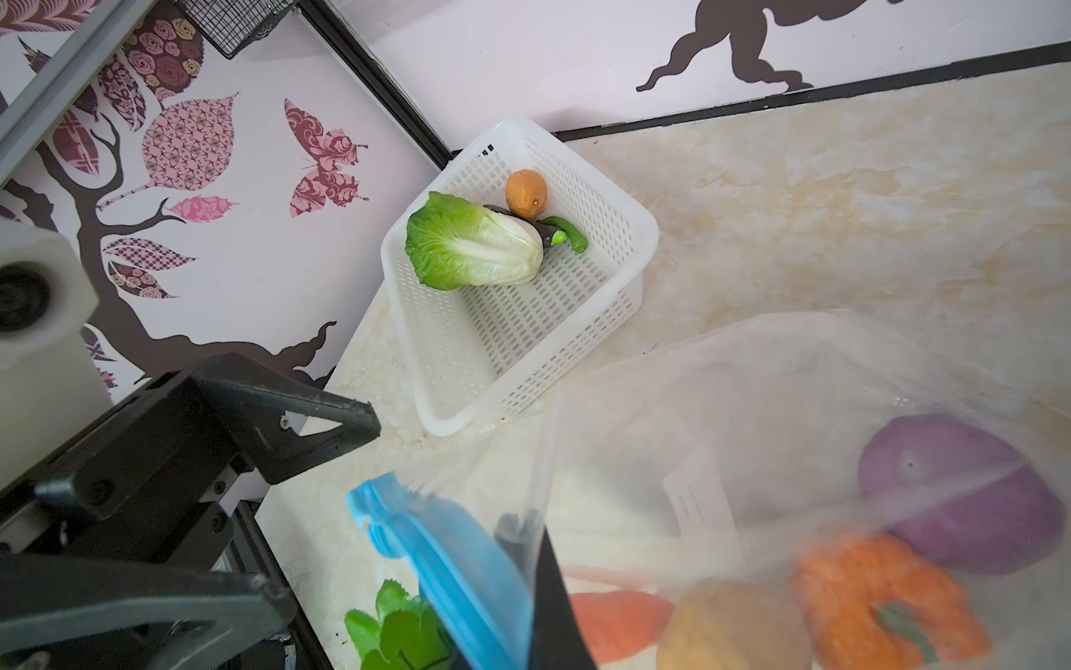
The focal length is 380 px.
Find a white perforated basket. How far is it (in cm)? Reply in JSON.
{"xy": [579, 324], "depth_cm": 30.1}
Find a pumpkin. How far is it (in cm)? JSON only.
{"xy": [880, 598], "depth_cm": 19.8}
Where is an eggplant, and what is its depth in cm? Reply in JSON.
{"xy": [551, 232], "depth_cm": 46.8}
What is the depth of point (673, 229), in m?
0.415
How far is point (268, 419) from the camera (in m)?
0.182
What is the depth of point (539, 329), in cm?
45.2
